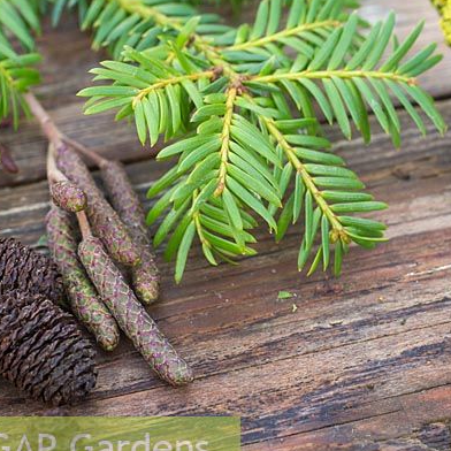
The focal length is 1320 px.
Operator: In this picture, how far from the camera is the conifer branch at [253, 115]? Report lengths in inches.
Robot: 8.7
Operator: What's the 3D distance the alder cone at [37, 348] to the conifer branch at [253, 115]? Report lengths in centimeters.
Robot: 5.3
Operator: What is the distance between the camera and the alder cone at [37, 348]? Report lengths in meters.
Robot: 0.202
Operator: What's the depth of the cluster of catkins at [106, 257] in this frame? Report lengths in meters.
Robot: 0.216
